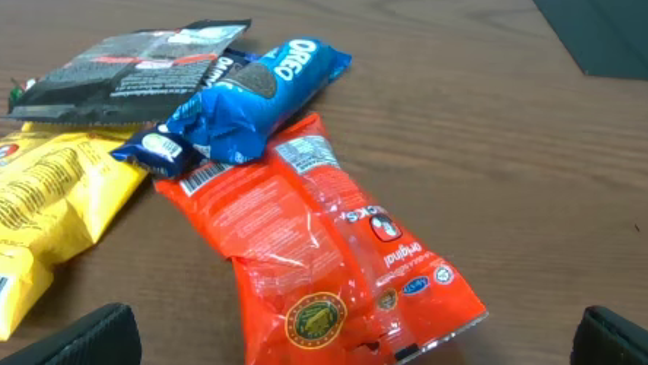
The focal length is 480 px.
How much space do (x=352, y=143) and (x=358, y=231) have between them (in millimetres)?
119

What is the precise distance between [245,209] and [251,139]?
0.131ft

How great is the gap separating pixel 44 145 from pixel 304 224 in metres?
0.15

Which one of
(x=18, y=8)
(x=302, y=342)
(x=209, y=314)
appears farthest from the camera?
(x=18, y=8)

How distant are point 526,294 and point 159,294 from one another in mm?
200

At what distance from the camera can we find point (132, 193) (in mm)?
293

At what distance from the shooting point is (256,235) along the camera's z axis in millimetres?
233

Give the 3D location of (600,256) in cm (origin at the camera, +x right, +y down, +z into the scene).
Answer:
(17.3, 4.6, 28.7)

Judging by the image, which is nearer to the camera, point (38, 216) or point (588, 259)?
point (38, 216)

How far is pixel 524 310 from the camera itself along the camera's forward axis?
0.26m

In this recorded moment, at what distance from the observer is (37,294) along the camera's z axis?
0.707 ft

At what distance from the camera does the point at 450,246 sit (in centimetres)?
28.5

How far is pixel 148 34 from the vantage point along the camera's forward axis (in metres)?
0.37

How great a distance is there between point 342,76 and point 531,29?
23.8cm

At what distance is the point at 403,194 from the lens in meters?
0.31

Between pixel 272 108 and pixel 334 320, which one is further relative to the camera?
pixel 272 108

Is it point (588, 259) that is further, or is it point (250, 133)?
point (588, 259)

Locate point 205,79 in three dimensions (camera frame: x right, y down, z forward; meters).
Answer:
(-0.071, -0.062, 0.287)

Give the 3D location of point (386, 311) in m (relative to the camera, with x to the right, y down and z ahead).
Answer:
(0.029, 0.061, 0.224)

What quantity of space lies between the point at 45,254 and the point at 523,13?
50.8cm

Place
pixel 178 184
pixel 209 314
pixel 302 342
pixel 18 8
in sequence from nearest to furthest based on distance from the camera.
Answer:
pixel 302 342
pixel 209 314
pixel 178 184
pixel 18 8

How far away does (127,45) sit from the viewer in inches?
13.67

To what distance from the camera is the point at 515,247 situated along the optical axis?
0.942 ft
